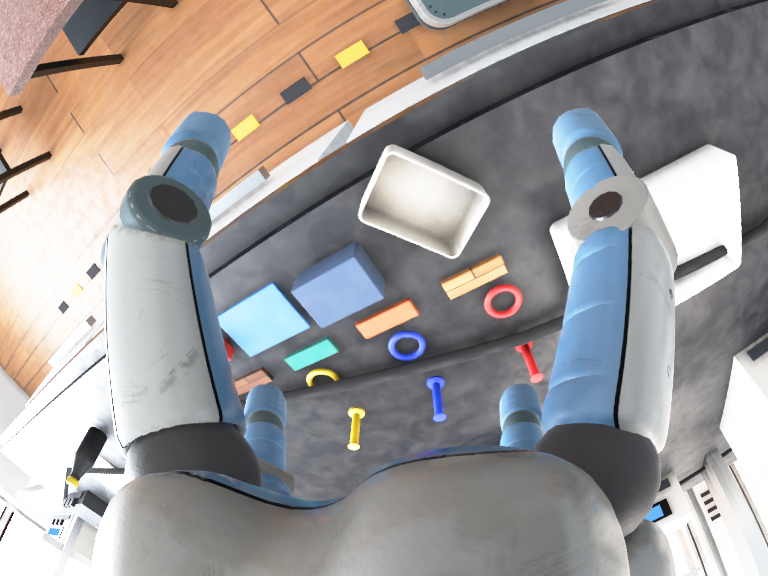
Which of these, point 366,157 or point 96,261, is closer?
point 366,157

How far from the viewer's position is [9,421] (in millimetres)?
1907

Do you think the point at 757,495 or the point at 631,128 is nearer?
the point at 631,128

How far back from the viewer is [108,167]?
1249 millimetres

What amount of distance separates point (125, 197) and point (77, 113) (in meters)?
1.74

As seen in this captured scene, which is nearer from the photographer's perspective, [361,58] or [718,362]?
[718,362]

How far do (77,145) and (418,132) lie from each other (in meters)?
1.57

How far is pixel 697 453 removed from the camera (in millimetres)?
847

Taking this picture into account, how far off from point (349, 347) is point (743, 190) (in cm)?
71.3

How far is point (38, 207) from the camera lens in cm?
132.3

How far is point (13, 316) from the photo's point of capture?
1.71 meters

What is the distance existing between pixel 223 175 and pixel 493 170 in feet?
3.76

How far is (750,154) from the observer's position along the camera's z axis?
0.39 metres

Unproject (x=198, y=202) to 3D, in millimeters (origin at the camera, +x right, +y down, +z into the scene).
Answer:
(-43, -20, 80)

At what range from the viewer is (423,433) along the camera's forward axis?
0.71 metres

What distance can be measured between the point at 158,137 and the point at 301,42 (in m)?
0.64

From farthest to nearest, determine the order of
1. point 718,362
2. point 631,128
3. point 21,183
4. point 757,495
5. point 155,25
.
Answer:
1. point 757,495
2. point 21,183
3. point 155,25
4. point 718,362
5. point 631,128

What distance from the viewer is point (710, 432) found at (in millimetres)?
787

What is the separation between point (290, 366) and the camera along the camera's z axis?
622 mm

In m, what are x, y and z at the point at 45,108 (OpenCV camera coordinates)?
(-1.458, -0.773, 1.078)

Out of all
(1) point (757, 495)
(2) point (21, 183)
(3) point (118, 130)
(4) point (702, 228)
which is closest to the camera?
(4) point (702, 228)

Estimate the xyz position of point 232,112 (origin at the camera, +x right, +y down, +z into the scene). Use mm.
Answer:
(-523, -605, 1168)

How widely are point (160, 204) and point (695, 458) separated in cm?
142.5
